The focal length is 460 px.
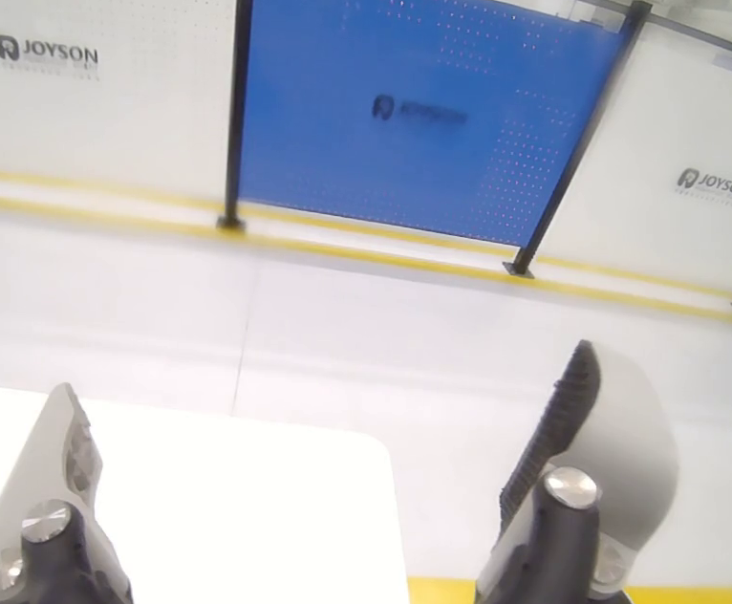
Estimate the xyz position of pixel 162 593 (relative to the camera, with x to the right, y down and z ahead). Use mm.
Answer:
(-151, 216, 305)

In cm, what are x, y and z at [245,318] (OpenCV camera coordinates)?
(-40.9, 5.3, 155.0)

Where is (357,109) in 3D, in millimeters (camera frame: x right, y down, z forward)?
(-32, -762, 1909)

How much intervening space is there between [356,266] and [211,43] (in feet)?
3.237

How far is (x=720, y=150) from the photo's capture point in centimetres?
213.0

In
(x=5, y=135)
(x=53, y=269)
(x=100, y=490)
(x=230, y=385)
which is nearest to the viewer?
(x=100, y=490)

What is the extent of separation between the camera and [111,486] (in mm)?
366

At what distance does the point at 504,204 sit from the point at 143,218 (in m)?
1.583

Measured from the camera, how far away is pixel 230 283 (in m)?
1.693

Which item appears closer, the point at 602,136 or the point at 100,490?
the point at 100,490

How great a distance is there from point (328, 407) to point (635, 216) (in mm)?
1820

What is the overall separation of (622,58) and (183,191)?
1842mm

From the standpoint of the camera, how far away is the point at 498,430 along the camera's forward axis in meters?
1.383

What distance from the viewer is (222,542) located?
349 mm

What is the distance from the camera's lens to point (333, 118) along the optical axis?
1918 millimetres

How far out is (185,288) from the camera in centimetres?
161.7

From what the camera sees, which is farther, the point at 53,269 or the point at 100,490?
the point at 53,269

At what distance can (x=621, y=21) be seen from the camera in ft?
6.097

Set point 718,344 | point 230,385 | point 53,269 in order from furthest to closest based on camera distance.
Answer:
point 718,344 → point 53,269 → point 230,385

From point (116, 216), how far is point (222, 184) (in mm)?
464

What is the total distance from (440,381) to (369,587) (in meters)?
1.184

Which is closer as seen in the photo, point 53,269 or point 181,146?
point 53,269

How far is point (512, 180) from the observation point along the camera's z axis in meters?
2.124
